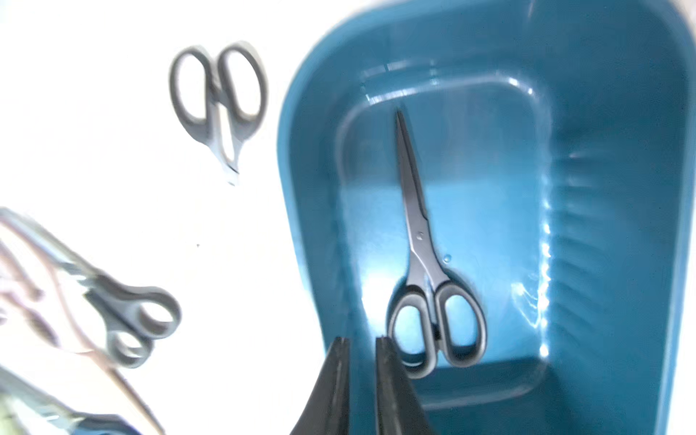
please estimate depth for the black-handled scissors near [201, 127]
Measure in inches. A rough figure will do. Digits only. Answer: 6
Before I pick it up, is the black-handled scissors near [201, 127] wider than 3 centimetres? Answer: Yes.
